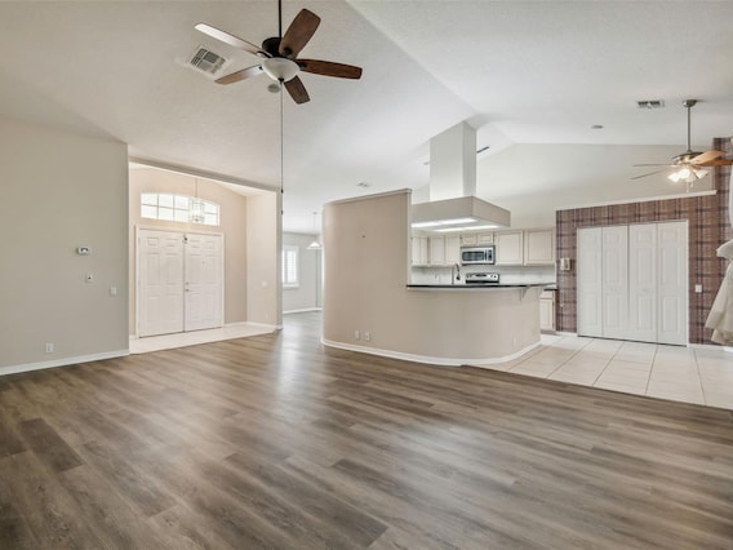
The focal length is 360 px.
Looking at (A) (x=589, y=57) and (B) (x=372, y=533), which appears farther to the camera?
(A) (x=589, y=57)

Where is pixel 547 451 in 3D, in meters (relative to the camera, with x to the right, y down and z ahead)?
(1.29, 1.25, 2.59)

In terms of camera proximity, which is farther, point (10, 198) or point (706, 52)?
point (10, 198)

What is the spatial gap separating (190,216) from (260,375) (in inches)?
193

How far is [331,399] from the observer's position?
142 inches

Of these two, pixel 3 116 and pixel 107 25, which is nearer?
pixel 107 25

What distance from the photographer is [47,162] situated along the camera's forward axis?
4.75 metres

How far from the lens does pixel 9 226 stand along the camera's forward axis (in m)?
4.46

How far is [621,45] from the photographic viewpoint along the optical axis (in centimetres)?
329

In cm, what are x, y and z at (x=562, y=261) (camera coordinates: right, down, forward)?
(403, -28, 754)

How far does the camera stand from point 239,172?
22.9 feet

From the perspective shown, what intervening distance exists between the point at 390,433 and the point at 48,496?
7.18ft

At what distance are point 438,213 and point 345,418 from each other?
3577 mm

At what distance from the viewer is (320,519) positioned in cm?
184

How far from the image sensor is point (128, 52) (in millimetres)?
3758

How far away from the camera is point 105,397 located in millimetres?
3640

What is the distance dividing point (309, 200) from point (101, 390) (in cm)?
625

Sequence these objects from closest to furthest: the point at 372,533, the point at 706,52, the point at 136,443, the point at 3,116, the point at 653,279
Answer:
the point at 372,533, the point at 136,443, the point at 706,52, the point at 3,116, the point at 653,279

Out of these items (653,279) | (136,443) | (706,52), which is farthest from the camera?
(653,279)

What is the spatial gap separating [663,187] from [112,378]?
9471mm

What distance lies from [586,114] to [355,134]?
11.3 ft

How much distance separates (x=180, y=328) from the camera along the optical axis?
7701 mm

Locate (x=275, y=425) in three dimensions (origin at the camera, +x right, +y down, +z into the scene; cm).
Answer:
(-77, 126, 299)
